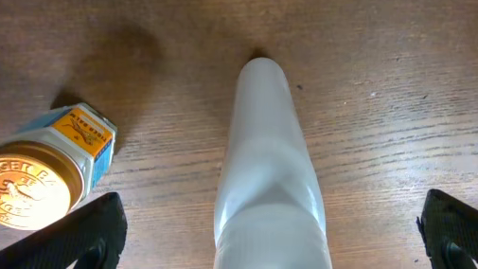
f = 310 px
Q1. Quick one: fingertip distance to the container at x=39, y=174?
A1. About 10.1 cm.

